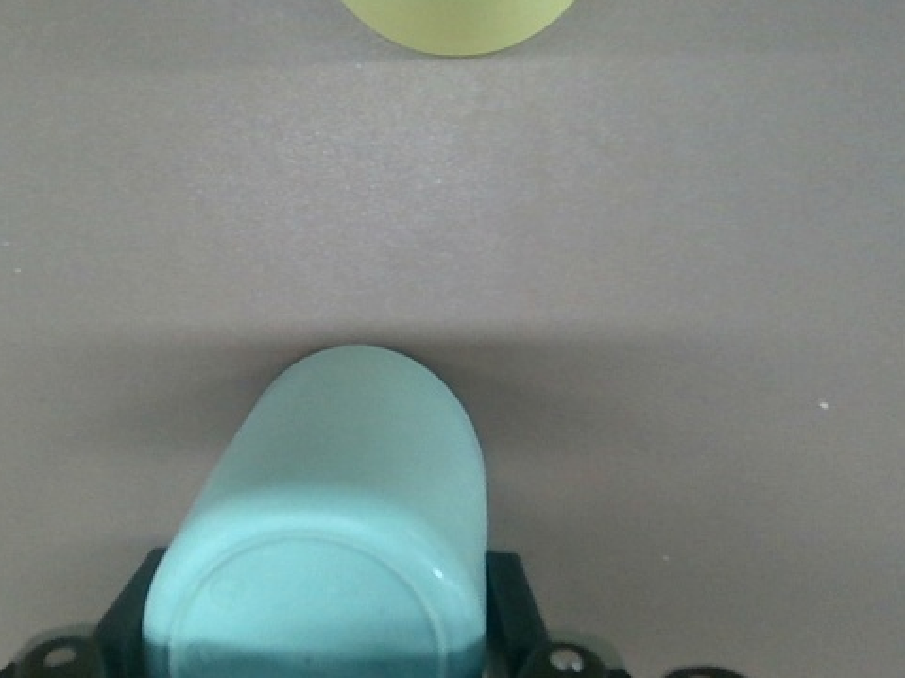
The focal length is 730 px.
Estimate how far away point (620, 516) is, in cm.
19.3
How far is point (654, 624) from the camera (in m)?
0.195
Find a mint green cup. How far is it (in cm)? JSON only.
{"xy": [314, 610], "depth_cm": 11.7}
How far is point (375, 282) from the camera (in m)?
0.191
